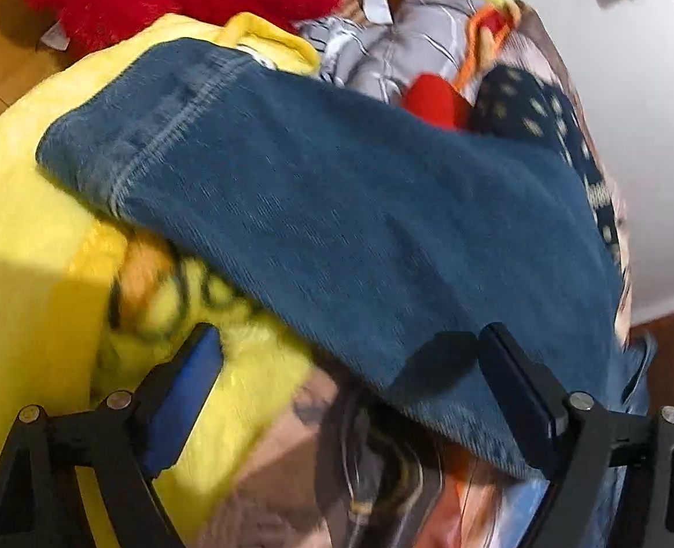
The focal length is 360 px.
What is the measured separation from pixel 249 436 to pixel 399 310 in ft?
0.19

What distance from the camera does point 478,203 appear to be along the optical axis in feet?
0.39

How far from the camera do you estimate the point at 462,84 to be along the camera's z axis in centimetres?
28.2

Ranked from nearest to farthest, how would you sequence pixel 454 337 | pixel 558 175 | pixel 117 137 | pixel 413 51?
1. pixel 117 137
2. pixel 454 337
3. pixel 558 175
4. pixel 413 51

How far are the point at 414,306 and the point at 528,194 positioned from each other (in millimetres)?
67

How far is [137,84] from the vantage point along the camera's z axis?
0.09 metres

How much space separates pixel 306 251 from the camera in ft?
0.34

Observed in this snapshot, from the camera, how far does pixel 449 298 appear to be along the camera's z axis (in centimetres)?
10.8

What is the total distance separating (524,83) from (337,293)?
19.9 cm

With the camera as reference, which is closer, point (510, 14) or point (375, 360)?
point (375, 360)

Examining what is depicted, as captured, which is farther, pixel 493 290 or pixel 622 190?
pixel 622 190

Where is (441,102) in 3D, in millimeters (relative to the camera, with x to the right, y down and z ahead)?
(76, -122, 228)

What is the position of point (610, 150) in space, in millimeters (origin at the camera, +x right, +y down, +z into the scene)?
(1089, -460, 1045)

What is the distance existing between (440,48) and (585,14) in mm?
1015

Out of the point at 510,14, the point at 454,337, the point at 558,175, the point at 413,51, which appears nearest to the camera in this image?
the point at 454,337

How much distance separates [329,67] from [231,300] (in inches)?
10.91

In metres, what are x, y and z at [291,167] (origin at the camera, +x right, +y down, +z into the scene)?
(-0.014, -0.032, 0.105)

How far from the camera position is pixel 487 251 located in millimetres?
118

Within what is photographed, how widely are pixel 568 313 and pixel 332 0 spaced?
27.9cm

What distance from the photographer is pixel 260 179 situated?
0.10 metres

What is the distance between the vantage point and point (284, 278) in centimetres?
10.0

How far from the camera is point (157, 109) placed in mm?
90

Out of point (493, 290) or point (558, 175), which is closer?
point (493, 290)
